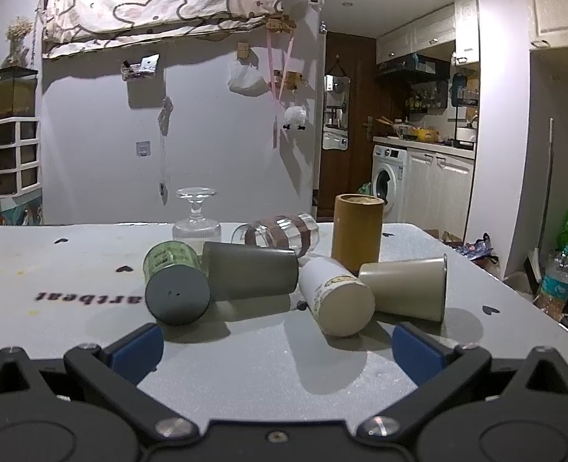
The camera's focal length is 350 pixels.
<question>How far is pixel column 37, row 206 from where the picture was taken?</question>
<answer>1.134 m.</answer>
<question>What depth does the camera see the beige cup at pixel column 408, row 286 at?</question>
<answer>0.362 m.</answer>
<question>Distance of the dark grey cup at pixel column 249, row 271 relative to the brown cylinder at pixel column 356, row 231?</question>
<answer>0.149 m.</answer>
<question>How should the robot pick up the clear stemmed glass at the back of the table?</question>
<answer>Grip it gently and lift it slowly, since it looks fragile and could be knocked over.</answer>
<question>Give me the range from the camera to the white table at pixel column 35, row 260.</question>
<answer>0.486 m.</answer>
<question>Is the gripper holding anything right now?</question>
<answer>No, the gripper's jaws are open and empty.</answer>
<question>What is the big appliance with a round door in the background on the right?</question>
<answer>It is a white front-loading washing machine.</answer>
